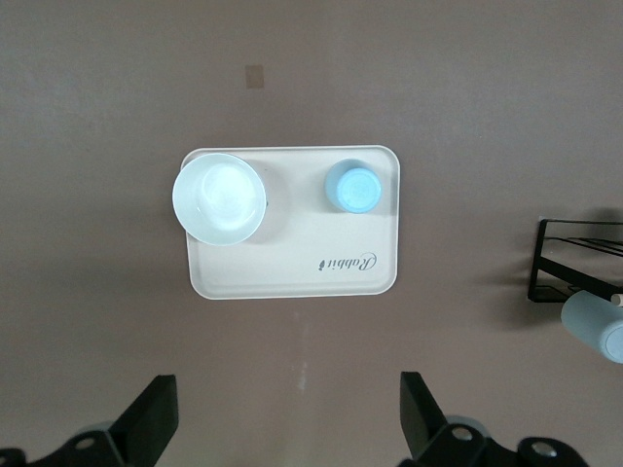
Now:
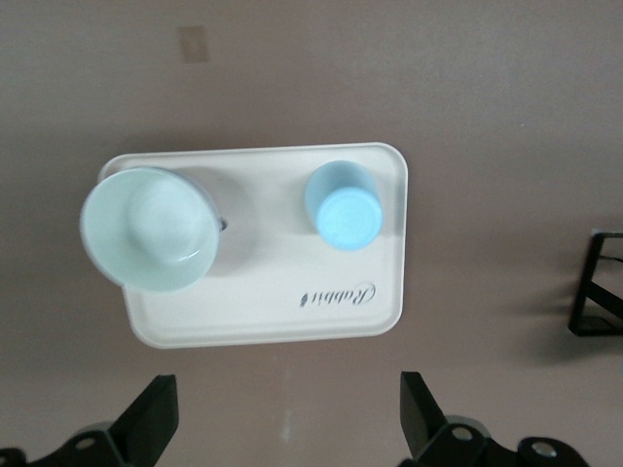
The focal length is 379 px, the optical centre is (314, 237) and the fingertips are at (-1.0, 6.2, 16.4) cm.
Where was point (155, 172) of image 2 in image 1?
[226, 157]
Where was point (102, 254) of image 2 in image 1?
[181, 217]
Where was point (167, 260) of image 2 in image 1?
[223, 226]
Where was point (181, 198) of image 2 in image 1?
[238, 181]
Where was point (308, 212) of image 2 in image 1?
[327, 195]
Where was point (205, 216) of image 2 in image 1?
[255, 194]
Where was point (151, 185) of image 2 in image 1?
[218, 170]
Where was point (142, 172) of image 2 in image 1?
[216, 157]
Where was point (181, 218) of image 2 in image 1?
[236, 196]
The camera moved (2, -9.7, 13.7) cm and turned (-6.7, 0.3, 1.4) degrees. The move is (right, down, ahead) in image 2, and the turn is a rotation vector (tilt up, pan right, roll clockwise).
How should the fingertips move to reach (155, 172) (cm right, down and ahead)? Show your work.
In image 1: (226, 157)
Lens distortion: small
Corrected for the turn = (226, 157) rotated by (6.7, -0.3, -1.4) degrees = (218, 111)
Shift in x = 218 − 155 = 63 px
Pixels from centre = 218 − 314 = -96 px
Depth = (focal length × move right − pixels from centre × move ahead) / shift = (379 × 2 − (-96) × 13.7) / 63 = (758 − (-1315.2)) / 63 = 2073.2 / 63 = 32.9 cm
Right of the camera ≈ -14.0 cm
Down from the camera ≈ -5.7 cm
Offset = (right, down, depth) − fingertips = (-14.0, -5.7, 32.9) − (-1.0, 6.2, 16.4) = (-13.0, -11.9, 16.5) cm
Between the fingers? no
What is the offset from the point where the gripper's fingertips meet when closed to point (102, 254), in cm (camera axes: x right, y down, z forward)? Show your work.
In image 1: (181, 217)
Lens distortion: small
Corrected for the turn = (181, 217) rotated by (6.7, -0.3, -1.4) degrees = (176, 175)
Shift in y = 175 − 254 = -79 px
Pixels from centre = 175 − 237 = -62 px
Depth = (focal length × move down − pixels from centre × move ahead) / shift = (379 × (-9.7) − (-62) × 13.7) / (-79) = (-3676.3 − (-849.4)) / (-79) = -2826.9 / (-79) = 35.8 cm
Right of the camera ≈ -20.2 cm
Down from the camera ≈ 1.6 cm
Offset = (right, down, depth) − fingertips = (-20.2, 1.6, 35.8) − (-1.0, 6.2, 16.4) = (-19.2, -4.6, 19.4) cm
Between the fingers? no
